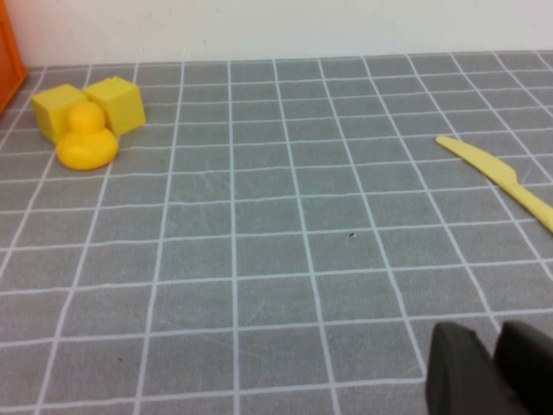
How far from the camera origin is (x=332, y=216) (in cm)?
39.3

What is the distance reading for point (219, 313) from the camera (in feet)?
1.042

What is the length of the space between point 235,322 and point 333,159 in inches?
7.68

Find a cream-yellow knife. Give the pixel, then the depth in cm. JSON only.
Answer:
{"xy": [497, 177], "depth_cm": 43.3}

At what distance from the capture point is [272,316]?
31.8cm

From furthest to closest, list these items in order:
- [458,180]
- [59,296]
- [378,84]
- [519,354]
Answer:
1. [378,84]
2. [458,180]
3. [59,296]
4. [519,354]

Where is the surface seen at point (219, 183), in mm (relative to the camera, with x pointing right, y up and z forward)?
(-44, 28, 421)

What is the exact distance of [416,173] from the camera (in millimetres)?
439

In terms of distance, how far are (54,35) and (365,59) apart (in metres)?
0.343

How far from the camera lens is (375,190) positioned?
0.419m

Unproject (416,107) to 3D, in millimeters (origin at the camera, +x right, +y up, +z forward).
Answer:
(141, 111, 527)

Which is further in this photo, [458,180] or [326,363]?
[458,180]

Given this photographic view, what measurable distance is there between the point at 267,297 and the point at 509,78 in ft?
1.376

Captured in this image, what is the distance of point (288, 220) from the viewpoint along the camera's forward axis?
388 millimetres

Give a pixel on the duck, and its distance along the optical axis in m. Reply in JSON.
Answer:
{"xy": [86, 143], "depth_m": 0.423}

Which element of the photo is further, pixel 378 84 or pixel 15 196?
pixel 378 84

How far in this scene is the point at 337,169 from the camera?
0.441 metres

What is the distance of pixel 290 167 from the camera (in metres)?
0.442

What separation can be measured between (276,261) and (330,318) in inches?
2.28
